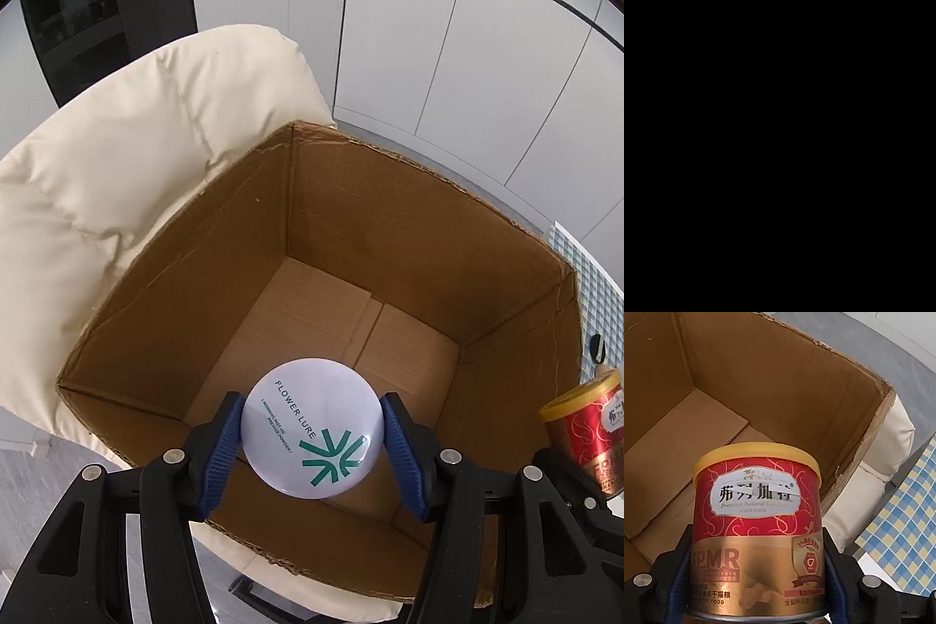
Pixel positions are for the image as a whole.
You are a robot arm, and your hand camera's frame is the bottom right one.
### width of the cat food can at (758, 528)? A rough figure will do. Answer in a sentence.
I'd estimate 5 cm.

### What's the distance to the cat food can at (758, 528) from the camera position? A rough figure will do. Tell me briefly.
8 cm from the camera.

